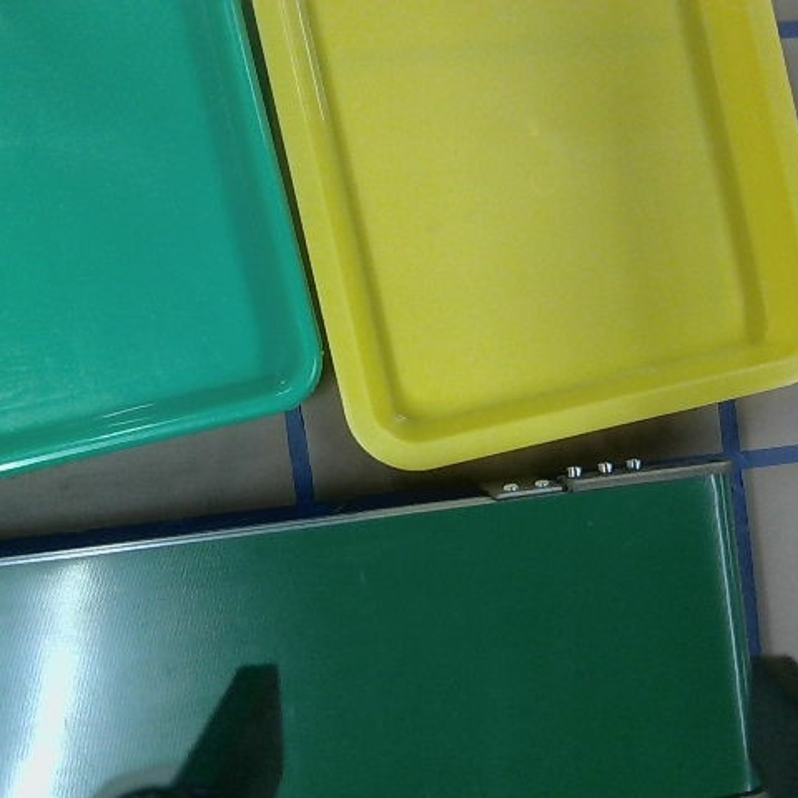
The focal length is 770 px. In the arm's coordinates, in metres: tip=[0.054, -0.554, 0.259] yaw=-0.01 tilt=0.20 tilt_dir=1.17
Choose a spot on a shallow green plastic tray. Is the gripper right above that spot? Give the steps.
Shallow green plastic tray: pixel (113, 295)
Going straight down, the gripper lands at: (448, 559)
Offset right in the image ≈ -0.168 m
Offset up in the image ≈ 0.134 m
Image right, in the arm's axes = (cos(yaw), sin(yaw)) = (cos(-0.01), sin(-0.01)) = (1.000, -0.010)
Image up, in the arm's axes = (-sin(yaw), cos(yaw)) = (0.010, 1.000)
Move = offset right × image right + offset up × image up = -0.168 × (1.000, -0.010) + 0.134 × (0.010, 1.000) = (-0.167, 0.136) m
New position = tip + move = (0.054, -0.554) + (-0.167, 0.136) = (-0.113, -0.418) m
Distance to move = √((-0.167)² + 0.136²) = 0.215 m
Lined up (within 0.02 m)? 0.215 ≥ 0.02, so no
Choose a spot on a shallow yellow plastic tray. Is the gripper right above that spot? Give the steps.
Shallow yellow plastic tray: pixel (557, 200)
Going straight down, the gripper lands at: (448, 559)
Offset right in the image ≈ 0.066 m
Offset up in the image ≈ 0.185 m
Image right, in the arm's axes = (cos(yaw), sin(yaw)) = (cos(-0.01), sin(-0.01)) = (1.000, -0.010)
Image up, in the arm's axes = (-sin(yaw), cos(yaw)) = (0.010, 1.000)
Move = offset right × image right + offset up × image up = 0.066 × (1.000, -0.010) + 0.185 × (0.010, 1.000) = (0.068, 0.184) m
New position = tip + move = (0.054, -0.554) + (0.068, 0.184) = (0.122, -0.370) m
Distance to move = √(0.068² + 0.184²) = 0.196 m
Lined up (within 0.02 m)? 0.196 ≥ 0.02, so no
